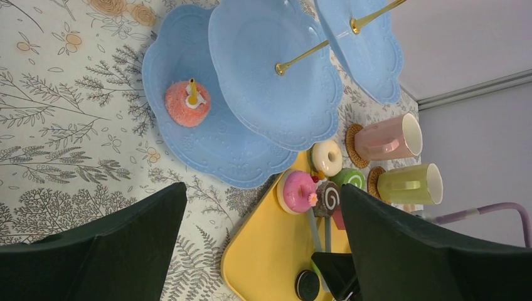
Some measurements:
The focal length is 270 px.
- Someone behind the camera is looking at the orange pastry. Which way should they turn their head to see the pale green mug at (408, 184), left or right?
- Right.
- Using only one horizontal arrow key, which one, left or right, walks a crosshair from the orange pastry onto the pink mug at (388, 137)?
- Right.
